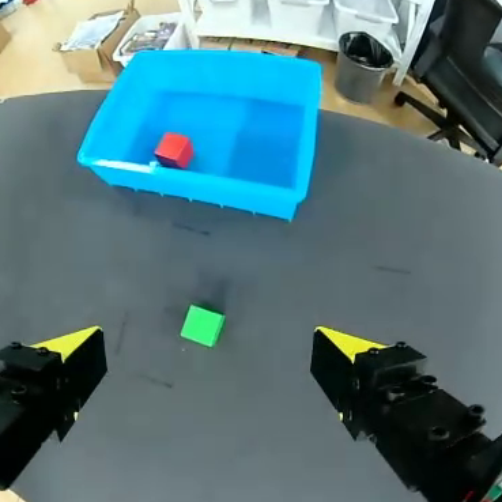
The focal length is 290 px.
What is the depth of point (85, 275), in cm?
29.7
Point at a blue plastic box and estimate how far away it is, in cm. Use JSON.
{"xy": [244, 108], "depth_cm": 32.8}
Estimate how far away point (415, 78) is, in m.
0.770
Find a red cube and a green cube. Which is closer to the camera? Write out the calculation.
Red cube: at (174, 151), depth: about 29.0 cm
Green cube: at (202, 328), depth: about 23.7 cm
Depths: 23.7 < 29.0
Closer to the camera: green cube
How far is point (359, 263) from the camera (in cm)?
26.1
